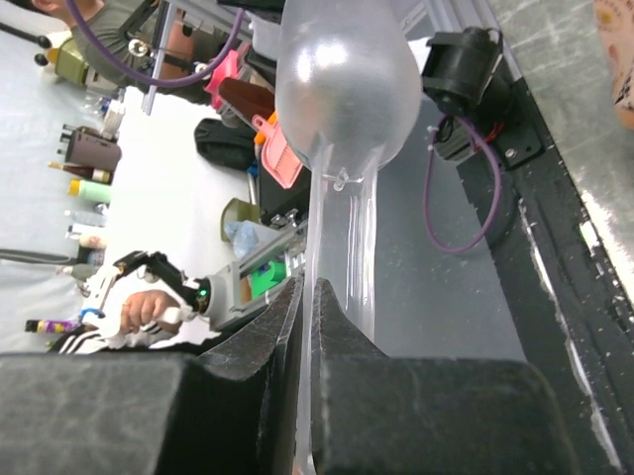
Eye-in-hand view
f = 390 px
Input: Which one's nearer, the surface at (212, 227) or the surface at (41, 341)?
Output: the surface at (41, 341)
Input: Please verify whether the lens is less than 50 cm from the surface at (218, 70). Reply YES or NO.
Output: NO
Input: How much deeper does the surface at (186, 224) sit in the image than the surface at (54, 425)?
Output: 244 cm
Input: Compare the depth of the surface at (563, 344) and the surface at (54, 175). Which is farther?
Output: the surface at (54, 175)
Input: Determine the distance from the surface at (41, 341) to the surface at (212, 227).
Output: 111 cm
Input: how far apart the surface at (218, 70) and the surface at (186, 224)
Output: 137 cm
